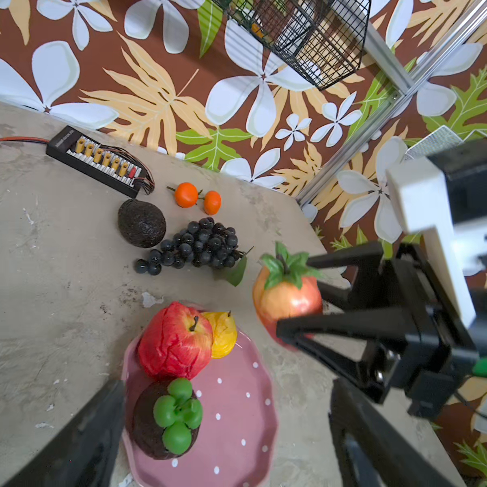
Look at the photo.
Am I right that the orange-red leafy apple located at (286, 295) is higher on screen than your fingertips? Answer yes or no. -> yes
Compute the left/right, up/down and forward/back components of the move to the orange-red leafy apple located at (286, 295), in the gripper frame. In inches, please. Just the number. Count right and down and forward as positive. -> (1.6, 1.1, 3.6)
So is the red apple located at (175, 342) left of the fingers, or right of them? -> left
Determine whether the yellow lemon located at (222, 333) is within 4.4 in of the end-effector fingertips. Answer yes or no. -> no
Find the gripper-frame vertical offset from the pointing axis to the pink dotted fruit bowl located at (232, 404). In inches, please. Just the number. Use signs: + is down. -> 8.6
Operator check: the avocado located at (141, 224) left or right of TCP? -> left
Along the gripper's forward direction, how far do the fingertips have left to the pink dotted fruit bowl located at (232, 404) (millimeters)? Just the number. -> 144
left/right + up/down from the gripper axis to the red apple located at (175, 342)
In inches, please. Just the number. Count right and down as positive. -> (-1.9, 4.2)
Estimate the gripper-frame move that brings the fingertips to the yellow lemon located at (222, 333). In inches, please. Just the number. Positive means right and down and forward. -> (-0.2, 5.7, 6.9)
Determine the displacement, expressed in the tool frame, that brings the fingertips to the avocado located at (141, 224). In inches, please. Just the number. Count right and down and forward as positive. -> (-4.4, 2.2, 10.4)
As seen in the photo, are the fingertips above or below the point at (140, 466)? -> above
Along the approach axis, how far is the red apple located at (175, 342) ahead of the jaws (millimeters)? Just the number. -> 126
